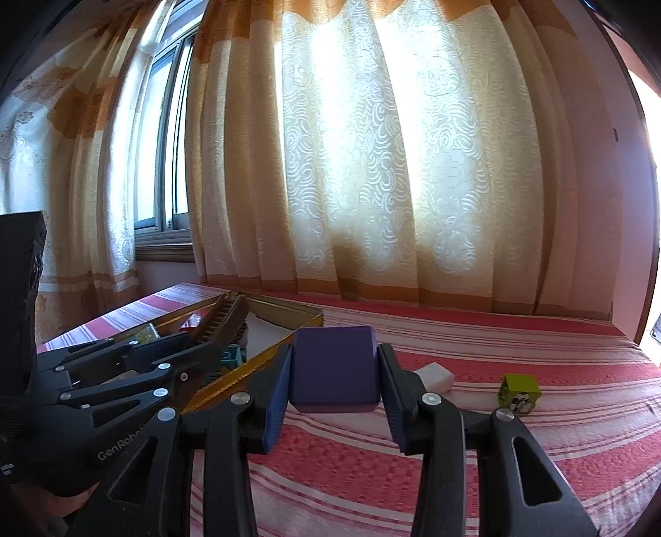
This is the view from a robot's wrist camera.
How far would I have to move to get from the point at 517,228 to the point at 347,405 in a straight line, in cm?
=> 46.4
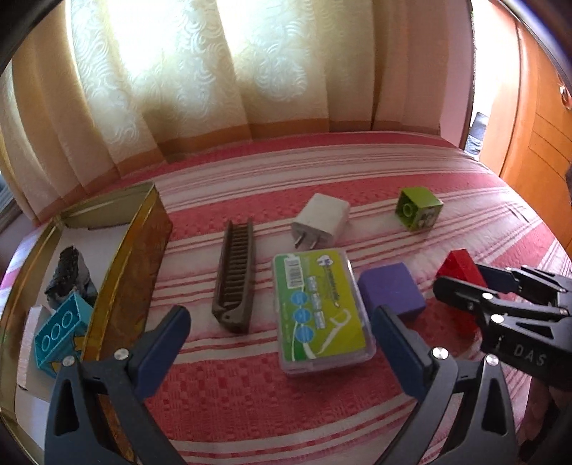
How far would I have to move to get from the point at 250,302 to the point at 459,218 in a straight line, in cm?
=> 25.6
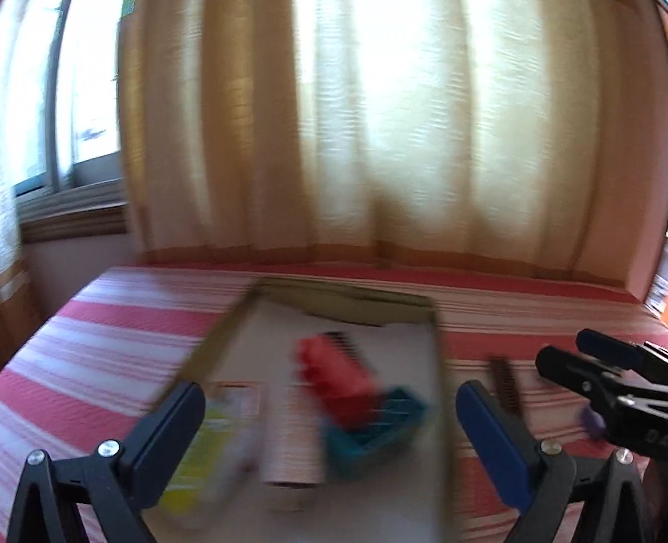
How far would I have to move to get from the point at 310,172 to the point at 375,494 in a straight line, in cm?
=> 38.3
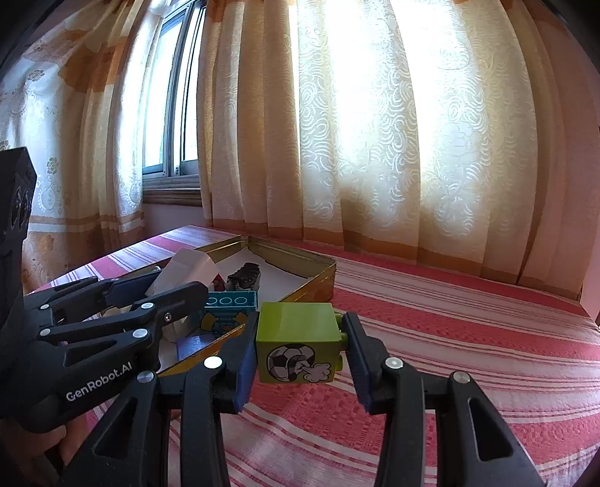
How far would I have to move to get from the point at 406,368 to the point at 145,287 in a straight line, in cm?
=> 16.7
